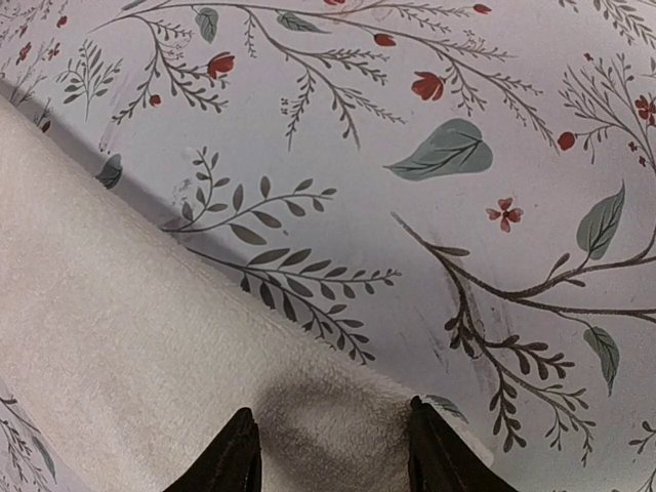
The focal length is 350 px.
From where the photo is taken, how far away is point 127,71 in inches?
4.92

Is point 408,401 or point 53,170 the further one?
point 53,170

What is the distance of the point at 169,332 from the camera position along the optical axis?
0.332 ft

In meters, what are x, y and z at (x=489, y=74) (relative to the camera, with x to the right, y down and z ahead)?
(0.056, -0.059, 0.104)

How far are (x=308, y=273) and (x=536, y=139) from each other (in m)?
0.09

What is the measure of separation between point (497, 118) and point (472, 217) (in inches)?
1.42

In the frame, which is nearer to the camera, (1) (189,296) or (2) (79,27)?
(1) (189,296)

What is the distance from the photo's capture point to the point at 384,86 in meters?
0.11

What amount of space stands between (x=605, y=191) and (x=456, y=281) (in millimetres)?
65

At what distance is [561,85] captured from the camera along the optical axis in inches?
3.94

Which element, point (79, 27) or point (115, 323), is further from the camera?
point (79, 27)

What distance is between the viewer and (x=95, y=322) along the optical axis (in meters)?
0.10

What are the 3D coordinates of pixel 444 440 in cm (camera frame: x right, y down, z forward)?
(2.7, 4.6, 7.0)

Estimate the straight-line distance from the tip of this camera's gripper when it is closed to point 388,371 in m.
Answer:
0.02

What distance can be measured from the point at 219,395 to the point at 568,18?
195 mm

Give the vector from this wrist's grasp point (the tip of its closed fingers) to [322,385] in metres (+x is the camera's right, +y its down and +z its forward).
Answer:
(-0.004, -0.012, 0.002)

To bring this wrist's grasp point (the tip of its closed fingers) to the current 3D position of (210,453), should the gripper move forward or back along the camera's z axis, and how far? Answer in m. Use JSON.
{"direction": "back", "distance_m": 0.027}

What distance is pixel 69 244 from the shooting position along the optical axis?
110 mm

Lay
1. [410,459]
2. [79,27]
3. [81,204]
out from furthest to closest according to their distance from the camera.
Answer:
[79,27]
[81,204]
[410,459]

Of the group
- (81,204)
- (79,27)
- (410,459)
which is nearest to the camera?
(410,459)

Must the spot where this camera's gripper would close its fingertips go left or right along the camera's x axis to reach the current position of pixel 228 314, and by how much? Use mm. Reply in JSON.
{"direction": "left", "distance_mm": 32}

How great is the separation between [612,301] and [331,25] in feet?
0.46

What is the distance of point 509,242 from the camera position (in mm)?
98

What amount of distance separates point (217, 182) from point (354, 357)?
71mm

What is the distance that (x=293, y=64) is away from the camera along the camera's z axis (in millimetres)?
114

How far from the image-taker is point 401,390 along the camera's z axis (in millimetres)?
97

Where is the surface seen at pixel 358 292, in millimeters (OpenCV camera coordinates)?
(8, 14, 103)
